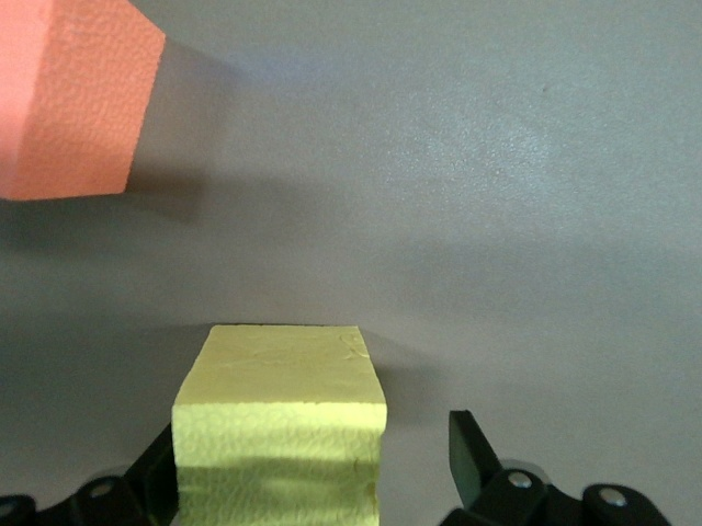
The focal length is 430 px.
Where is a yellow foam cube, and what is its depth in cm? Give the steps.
Position in the image: (281, 410)
Edge pixels: (172, 425), (384, 425)
Size in the image = 384 - 172 = 212 px
Real size ≈ 5.4 cm
Distance = focal length · real size / size in the image = 430 · 5.4 / 212 = 11.0 cm
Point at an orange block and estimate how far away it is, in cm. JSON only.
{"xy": [79, 59], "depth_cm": 10.9}
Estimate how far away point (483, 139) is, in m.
0.166
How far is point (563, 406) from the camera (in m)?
0.191
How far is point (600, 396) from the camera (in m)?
0.192
